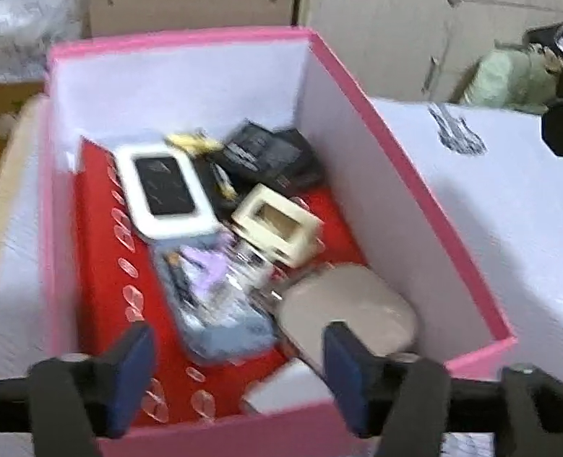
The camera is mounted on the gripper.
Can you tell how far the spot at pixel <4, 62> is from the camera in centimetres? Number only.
120.6
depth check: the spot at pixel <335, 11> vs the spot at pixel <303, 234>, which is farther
spot at pixel <335, 11>
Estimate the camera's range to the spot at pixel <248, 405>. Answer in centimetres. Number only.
28.8
